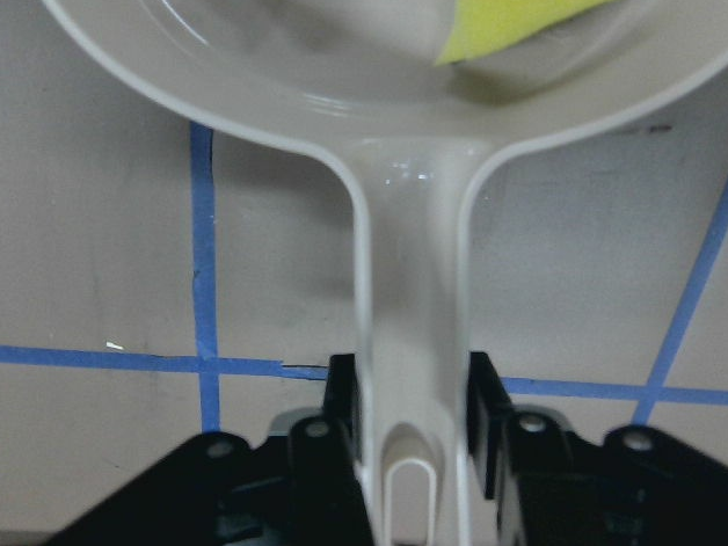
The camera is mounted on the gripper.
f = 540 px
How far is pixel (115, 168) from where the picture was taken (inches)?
9.0 in
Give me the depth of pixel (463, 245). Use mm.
152 mm
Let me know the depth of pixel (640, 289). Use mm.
260 mm
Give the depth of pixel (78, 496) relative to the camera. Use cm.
28.5 cm
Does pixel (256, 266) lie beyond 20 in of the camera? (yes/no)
no
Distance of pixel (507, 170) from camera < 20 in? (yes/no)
yes
